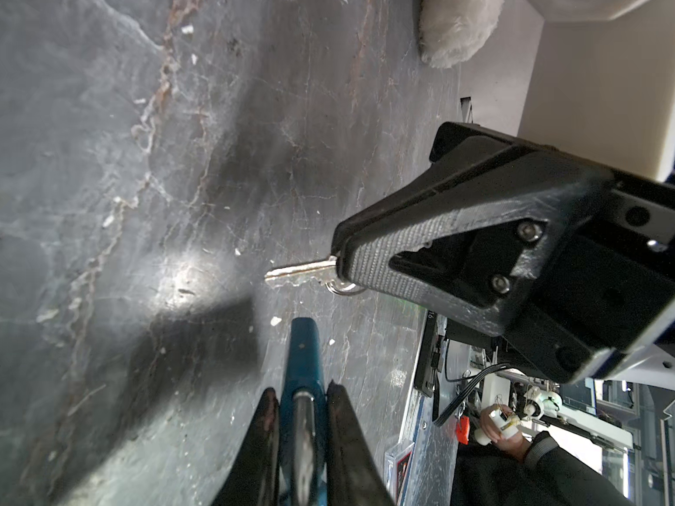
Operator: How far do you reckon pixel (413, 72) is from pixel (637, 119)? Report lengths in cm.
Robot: 18
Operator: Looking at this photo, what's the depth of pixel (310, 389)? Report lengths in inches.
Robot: 3
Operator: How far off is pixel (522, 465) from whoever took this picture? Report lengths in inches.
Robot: 37
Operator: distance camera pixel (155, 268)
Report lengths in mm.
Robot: 80
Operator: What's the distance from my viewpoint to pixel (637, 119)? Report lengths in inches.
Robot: 4
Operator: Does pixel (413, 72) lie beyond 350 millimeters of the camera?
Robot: no
